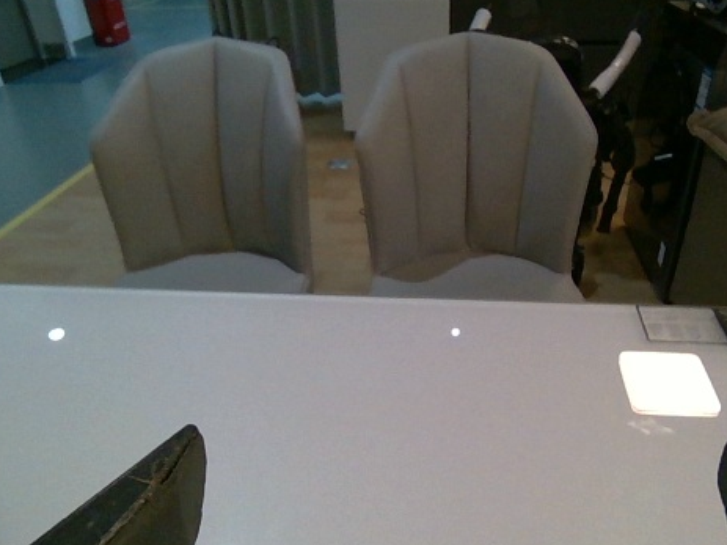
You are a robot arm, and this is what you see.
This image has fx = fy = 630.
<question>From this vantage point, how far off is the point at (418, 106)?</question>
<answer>Roughly 109.1 centimeters</answer>
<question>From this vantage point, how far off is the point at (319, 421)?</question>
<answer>Roughly 61.6 centimeters</answer>
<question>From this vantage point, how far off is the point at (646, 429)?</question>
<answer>Roughly 57.4 centimeters</answer>
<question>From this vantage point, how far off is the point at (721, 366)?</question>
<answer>Roughly 64.7 centimeters</answer>
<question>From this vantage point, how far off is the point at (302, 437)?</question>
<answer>Roughly 59.7 centimeters</answer>
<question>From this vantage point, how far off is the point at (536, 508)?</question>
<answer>Roughly 50.4 centimeters</answer>
